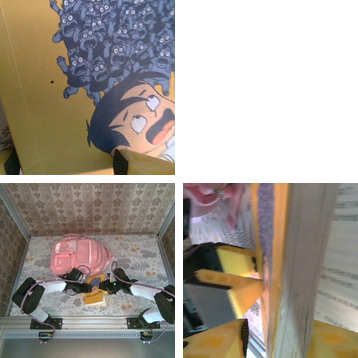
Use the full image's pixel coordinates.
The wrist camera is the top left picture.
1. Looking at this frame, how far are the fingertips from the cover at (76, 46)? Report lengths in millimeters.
55 mm
